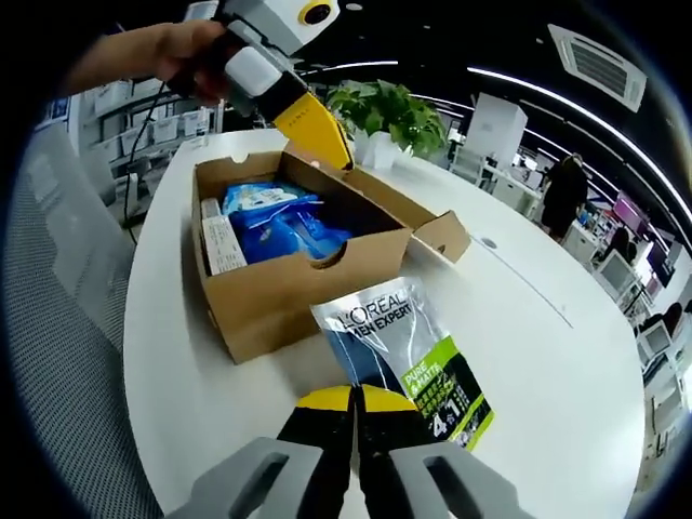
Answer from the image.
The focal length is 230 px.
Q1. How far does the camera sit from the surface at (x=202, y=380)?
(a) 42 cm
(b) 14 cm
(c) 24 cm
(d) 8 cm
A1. (b)

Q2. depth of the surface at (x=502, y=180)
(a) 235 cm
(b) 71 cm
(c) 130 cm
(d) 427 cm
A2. (a)

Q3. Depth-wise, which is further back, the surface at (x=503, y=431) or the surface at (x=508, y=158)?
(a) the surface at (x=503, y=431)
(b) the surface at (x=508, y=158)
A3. (b)

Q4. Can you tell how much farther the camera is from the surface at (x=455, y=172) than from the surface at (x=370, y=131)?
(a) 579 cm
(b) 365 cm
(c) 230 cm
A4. (c)

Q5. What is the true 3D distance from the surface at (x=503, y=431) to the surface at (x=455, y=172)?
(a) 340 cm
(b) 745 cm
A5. (a)

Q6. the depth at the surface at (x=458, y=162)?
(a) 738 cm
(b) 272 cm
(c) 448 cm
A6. (b)

